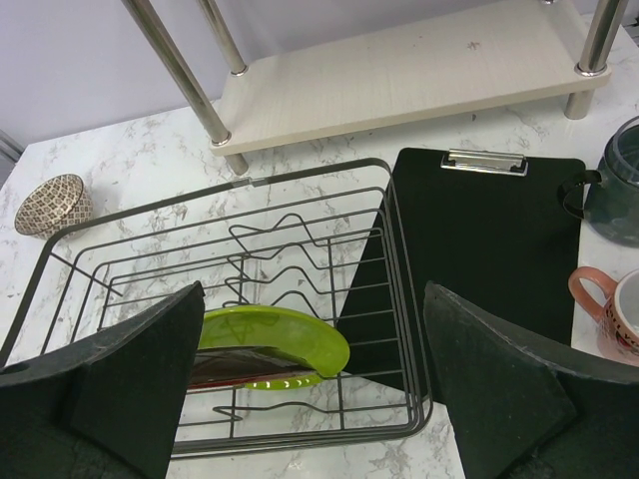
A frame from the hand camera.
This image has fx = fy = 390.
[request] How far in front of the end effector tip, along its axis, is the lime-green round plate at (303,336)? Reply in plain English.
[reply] It's 6.5 centimetres.
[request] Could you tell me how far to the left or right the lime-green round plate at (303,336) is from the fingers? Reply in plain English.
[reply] 0.9 centimetres left, more or less.
